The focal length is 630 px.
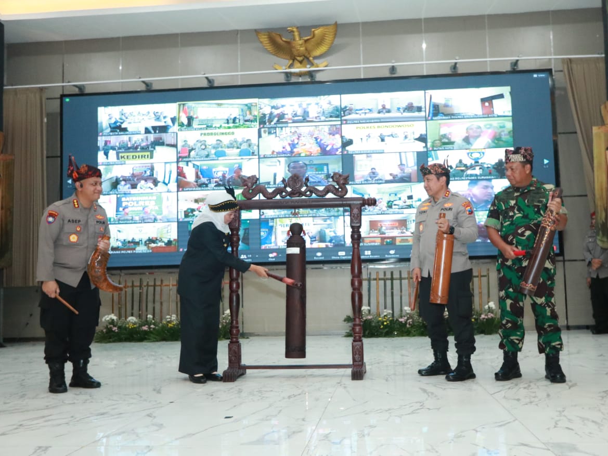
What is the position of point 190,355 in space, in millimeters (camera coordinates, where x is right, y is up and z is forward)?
(-814, -914, 4512)

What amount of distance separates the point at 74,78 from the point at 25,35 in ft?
2.80

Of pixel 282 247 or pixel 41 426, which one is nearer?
pixel 41 426

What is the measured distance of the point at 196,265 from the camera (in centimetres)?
458

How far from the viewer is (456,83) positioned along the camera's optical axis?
26.3 feet

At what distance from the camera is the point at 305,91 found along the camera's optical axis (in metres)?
8.24

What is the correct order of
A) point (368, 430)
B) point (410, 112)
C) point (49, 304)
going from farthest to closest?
point (410, 112)
point (49, 304)
point (368, 430)

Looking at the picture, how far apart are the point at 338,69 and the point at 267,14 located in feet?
3.87

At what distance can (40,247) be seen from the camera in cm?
432

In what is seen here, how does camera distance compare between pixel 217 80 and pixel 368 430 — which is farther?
pixel 217 80

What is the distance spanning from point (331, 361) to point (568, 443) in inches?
123

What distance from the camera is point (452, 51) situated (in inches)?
331

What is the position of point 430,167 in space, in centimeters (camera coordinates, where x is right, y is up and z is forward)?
(92, 44, 456)

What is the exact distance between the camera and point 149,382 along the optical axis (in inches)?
183

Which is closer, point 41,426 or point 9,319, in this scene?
point 41,426

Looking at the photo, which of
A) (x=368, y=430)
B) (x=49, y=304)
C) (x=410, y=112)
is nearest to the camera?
(x=368, y=430)

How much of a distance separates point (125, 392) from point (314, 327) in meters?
4.22

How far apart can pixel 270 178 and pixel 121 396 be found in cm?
458

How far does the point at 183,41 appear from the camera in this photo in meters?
8.85

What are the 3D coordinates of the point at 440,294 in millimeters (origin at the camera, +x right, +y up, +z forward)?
(922, -449, 4234)

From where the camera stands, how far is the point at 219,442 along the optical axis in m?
2.77

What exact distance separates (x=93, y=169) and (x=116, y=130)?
13.5 ft

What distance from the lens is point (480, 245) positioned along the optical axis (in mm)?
7807
